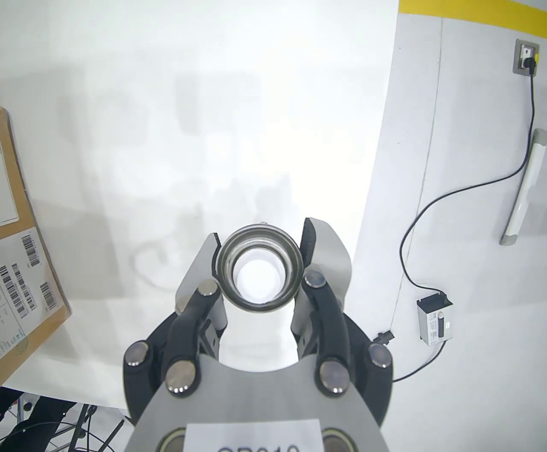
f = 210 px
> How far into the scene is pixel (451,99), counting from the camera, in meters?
0.649
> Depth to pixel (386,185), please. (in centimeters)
74.4
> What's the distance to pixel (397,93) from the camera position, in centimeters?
64.6
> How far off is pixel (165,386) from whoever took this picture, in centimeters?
5.4
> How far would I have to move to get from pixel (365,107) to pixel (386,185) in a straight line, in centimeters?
68.0
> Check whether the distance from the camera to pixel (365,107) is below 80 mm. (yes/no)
no
